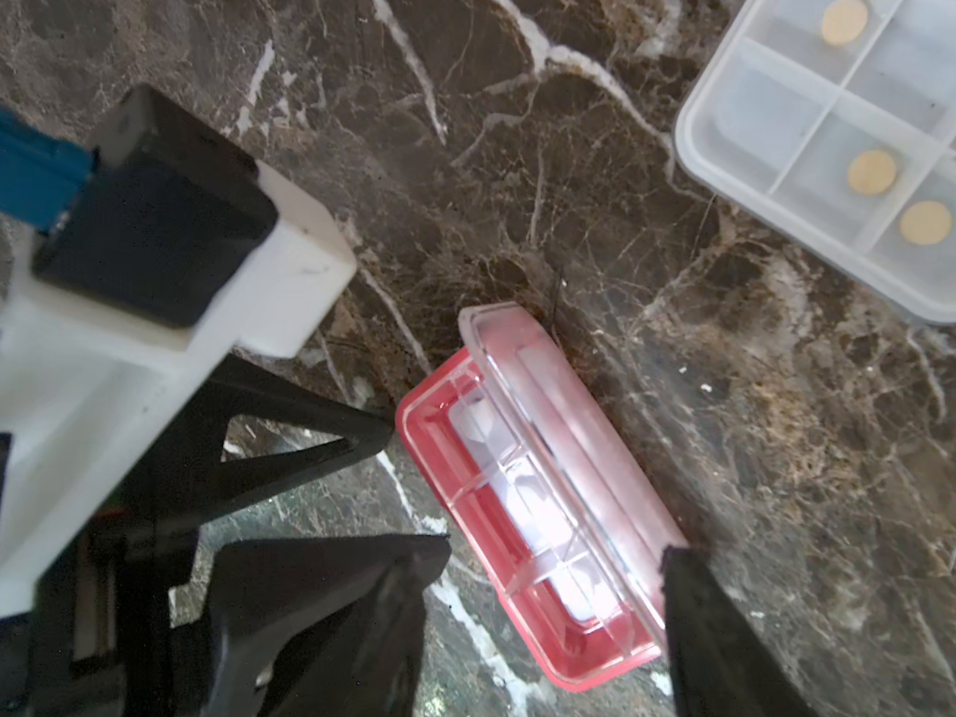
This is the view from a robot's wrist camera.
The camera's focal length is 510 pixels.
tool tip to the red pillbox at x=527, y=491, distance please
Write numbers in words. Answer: Ten centimetres.
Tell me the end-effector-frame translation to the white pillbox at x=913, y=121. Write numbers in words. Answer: Nine centimetres to the right / seven centimetres up / seven centimetres forward.
